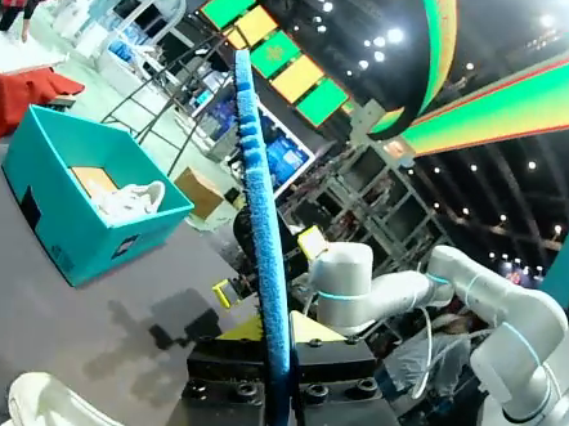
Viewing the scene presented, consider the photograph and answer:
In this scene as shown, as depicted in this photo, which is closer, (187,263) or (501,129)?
(187,263)

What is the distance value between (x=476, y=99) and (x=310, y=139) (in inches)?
165.79

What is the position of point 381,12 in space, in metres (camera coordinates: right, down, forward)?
(1.717, -3.644, 3.709)

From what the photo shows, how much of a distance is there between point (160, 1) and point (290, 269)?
5.685m

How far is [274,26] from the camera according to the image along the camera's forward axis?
578.3cm

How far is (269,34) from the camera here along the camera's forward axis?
5934 millimetres

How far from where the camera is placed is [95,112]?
8.991ft

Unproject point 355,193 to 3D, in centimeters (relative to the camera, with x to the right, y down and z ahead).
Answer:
(62.5, -17.0, 233.2)

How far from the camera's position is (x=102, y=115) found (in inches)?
113.41

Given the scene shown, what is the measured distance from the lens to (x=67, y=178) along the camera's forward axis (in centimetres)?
29.7

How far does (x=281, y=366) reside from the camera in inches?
2.91

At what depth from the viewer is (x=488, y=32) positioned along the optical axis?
2504 mm

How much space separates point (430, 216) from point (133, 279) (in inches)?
96.16

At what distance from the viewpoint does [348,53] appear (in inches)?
212.14

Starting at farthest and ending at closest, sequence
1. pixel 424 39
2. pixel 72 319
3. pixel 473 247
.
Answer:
pixel 473 247, pixel 424 39, pixel 72 319

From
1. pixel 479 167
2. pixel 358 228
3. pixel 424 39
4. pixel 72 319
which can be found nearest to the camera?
pixel 72 319

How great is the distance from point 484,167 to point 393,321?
422.2cm

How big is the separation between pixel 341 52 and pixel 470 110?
134.65 inches

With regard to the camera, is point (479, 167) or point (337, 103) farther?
point (337, 103)

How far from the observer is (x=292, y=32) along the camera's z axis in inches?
243.75

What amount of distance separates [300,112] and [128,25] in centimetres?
458.9

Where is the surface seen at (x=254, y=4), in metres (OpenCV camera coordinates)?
(-0.825, -5.320, 5.440)
